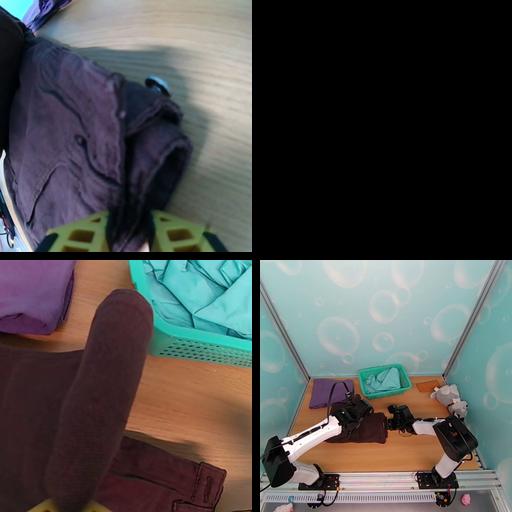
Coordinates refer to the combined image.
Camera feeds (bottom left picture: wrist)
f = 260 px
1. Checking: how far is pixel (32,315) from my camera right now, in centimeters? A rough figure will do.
About 27 centimeters.
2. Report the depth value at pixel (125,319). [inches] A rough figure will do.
About 3 inches.
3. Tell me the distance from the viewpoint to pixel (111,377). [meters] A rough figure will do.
About 0.08 meters.
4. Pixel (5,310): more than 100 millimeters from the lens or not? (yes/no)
Yes.
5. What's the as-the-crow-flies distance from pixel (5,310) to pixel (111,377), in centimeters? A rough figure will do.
About 25 centimeters.
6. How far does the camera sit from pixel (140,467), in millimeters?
About 257 millimeters.
